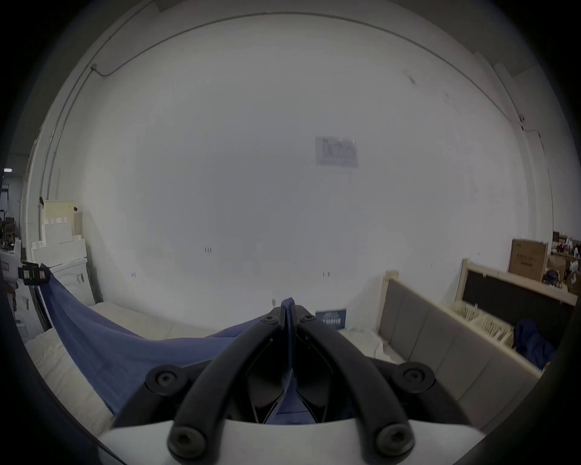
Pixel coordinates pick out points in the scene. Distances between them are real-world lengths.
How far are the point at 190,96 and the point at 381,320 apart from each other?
1759 mm

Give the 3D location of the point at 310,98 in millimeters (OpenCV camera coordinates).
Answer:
(112, -760, 780)

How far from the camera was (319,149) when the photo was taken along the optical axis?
0.805 metres

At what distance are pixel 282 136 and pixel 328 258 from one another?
67.0 centimetres

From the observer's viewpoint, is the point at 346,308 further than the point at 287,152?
Yes

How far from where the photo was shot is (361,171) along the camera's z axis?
816 mm

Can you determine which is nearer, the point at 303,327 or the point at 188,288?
the point at 303,327

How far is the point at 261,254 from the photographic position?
0.833 m

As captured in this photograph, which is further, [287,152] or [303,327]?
[287,152]

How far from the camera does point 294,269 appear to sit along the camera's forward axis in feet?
2.759

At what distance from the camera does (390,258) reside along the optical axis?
84.7cm

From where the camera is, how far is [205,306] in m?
0.839

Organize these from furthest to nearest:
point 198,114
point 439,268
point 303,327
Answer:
1. point 439,268
2. point 198,114
3. point 303,327

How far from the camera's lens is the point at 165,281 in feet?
2.726

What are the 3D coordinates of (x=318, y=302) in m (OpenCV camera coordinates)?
(0.146, 0.370, 0.855)

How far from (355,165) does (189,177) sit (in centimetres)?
88.7

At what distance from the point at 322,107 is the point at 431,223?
0.951 meters

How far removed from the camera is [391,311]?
2.206 feet

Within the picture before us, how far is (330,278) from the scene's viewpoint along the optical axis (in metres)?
0.848

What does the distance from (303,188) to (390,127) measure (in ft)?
2.236

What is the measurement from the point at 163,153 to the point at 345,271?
4.110 feet

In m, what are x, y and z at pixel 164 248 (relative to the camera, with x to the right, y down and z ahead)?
(-0.733, 0.092, 0.821)

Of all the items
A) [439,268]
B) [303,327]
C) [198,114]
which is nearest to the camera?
[303,327]
